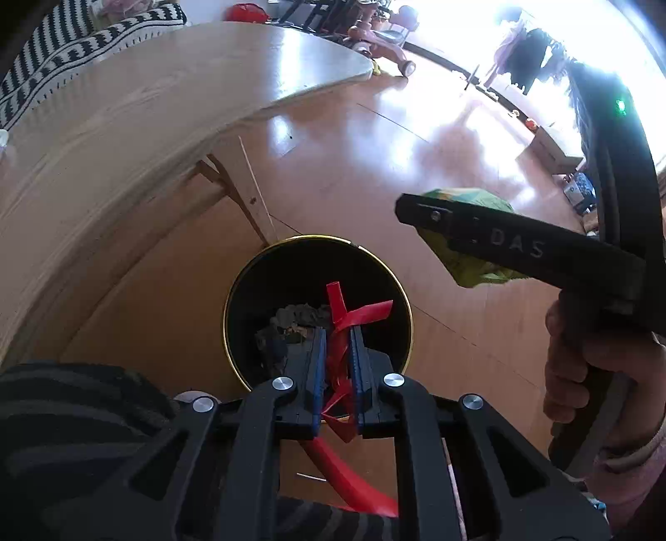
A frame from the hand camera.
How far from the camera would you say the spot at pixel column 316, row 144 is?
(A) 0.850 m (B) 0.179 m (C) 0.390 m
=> (A)
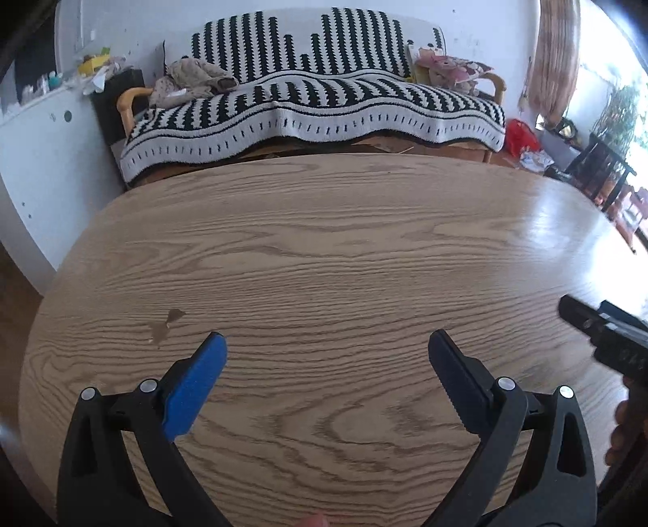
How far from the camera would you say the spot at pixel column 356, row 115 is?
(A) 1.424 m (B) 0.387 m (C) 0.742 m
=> (C)
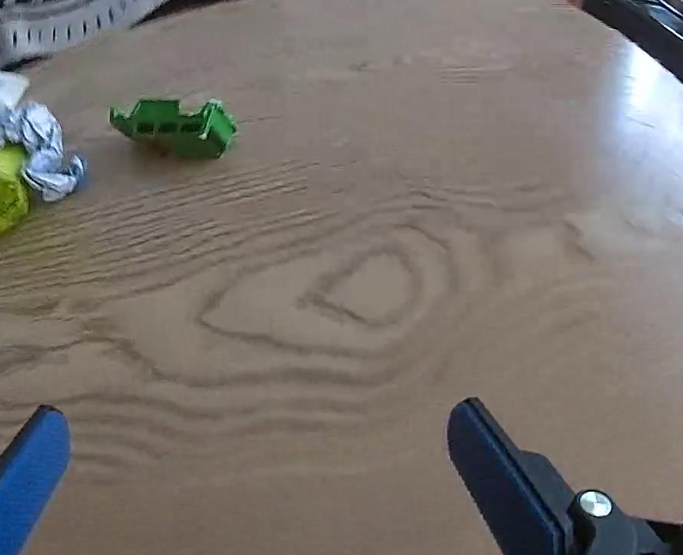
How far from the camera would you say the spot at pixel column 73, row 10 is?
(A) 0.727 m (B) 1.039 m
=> (A)
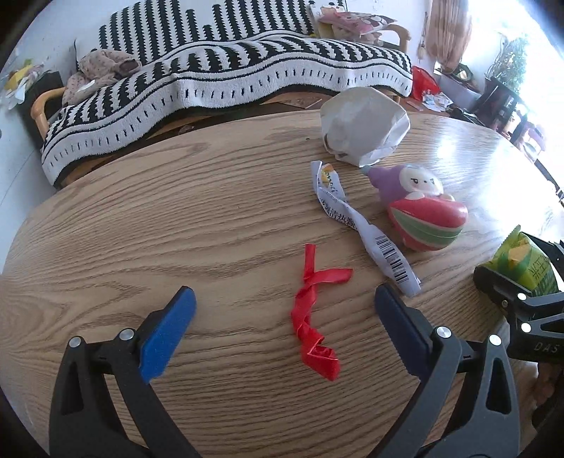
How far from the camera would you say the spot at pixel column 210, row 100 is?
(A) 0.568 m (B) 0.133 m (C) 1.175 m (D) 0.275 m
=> (A)
